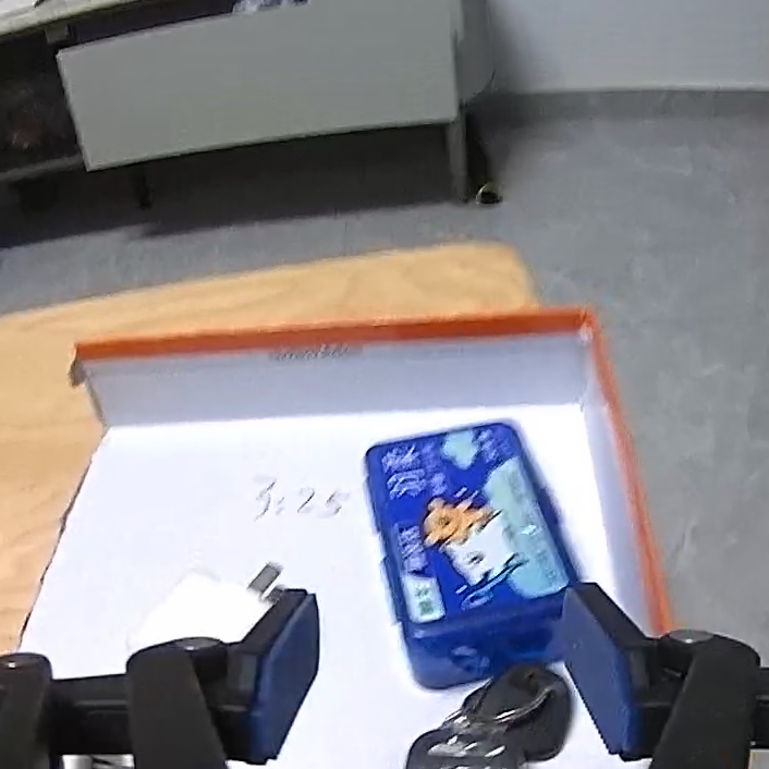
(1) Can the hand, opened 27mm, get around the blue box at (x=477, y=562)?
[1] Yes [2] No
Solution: 2
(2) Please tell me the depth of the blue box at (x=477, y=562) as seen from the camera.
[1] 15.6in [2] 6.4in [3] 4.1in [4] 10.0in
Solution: 4
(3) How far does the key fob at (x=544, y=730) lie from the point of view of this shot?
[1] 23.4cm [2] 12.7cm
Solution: 1
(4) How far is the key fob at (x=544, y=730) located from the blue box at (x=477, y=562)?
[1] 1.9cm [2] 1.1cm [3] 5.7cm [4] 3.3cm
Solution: 3
